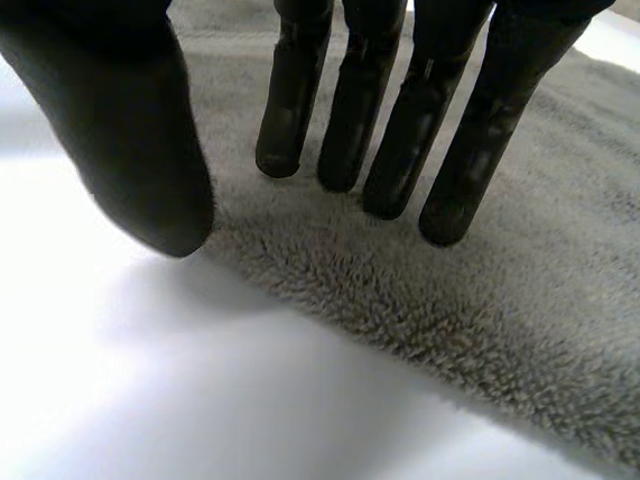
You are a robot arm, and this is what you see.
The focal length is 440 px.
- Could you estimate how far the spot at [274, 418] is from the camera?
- 106 mm
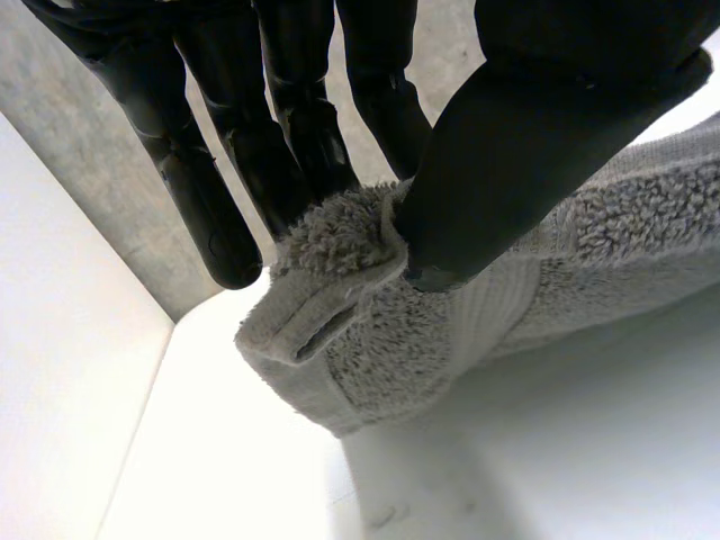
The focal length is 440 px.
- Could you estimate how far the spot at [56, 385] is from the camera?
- 461 mm
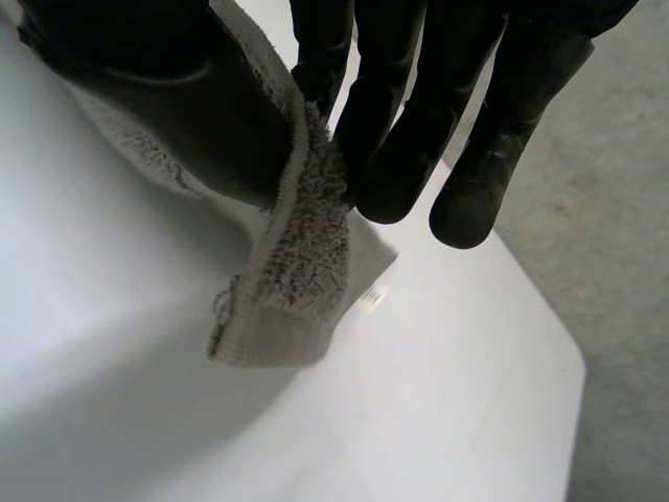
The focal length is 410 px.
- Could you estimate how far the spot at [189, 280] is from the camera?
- 287 mm
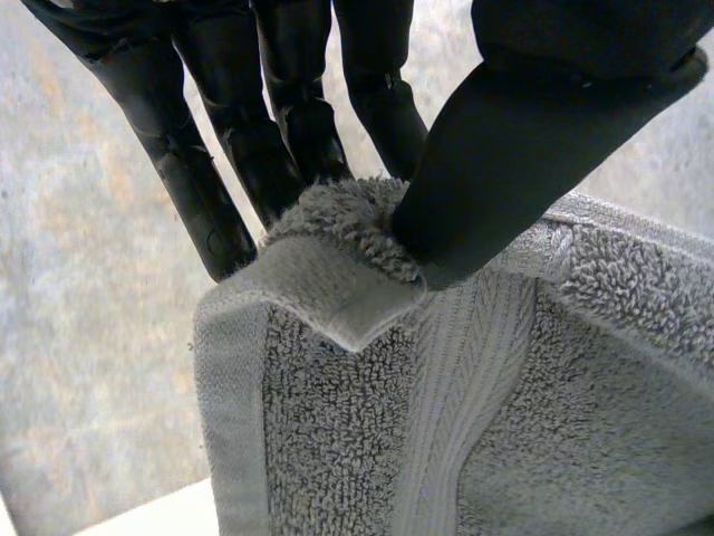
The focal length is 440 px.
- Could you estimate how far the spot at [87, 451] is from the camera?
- 604 mm
